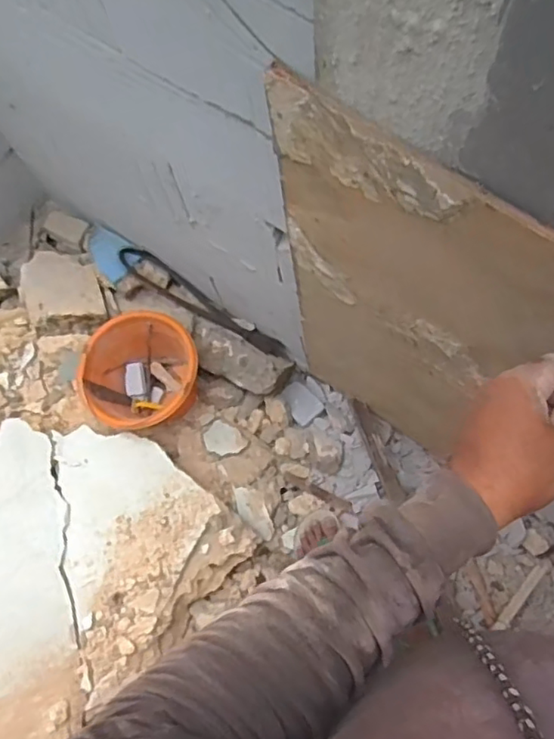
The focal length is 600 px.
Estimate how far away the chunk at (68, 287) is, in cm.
139.2
